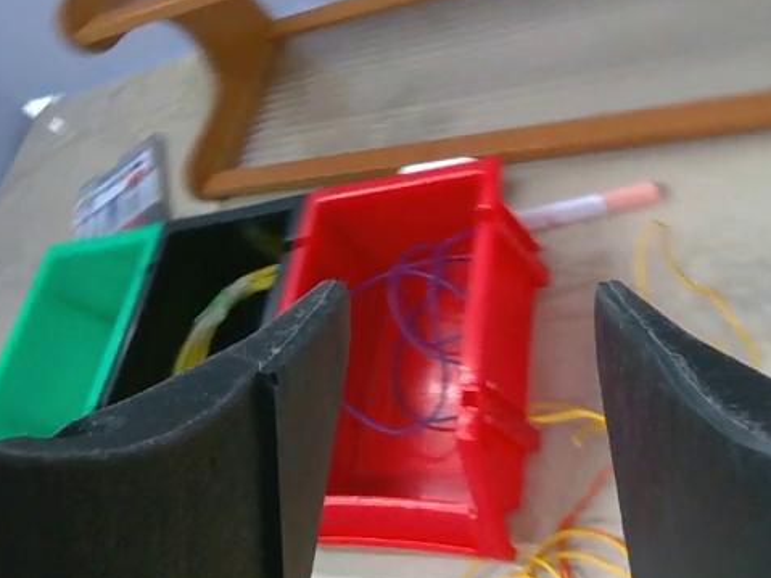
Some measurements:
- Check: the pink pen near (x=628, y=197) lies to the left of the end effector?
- No
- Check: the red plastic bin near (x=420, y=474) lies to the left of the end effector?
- Yes
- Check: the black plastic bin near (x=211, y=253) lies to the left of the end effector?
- Yes
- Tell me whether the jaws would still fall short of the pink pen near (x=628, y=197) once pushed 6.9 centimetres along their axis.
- Yes
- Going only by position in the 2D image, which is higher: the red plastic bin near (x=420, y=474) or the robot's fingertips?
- The robot's fingertips
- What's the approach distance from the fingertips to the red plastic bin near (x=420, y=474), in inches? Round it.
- 2 inches
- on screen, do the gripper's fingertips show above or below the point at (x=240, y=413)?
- Above
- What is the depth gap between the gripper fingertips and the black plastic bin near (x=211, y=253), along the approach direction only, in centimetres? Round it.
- 19 centimetres
